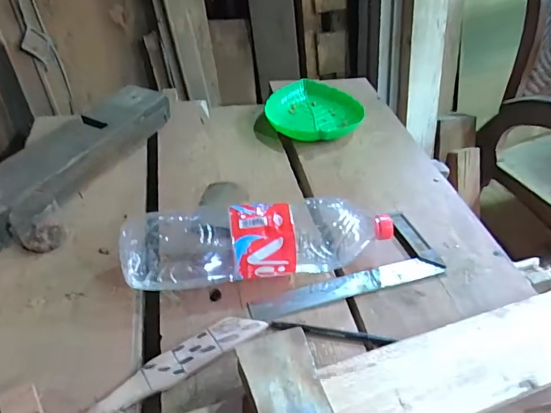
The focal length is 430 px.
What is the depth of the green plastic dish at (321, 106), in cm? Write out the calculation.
Endpoints: (270, 95), (354, 130)
Physical size ≈ 17.3 cm
Size in pixels = √((354 − 270)² + (130 − 95)²) = 91 px
Distance from the camera = focal length × physical size ÷ size in pixels = 430 × 17.3 ÷ 91 = 81.7 cm
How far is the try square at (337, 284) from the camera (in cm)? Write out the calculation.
Endpoints: (247, 305), (437, 253)
Physical size ≈ 24.9 cm
Size in pixels = √((437 − 247)² + (305 − 253)²) = 197 px
Distance from the camera = focal length × physical size ÷ size in pixels = 430 × 24.9 ÷ 197 = 54.4 cm
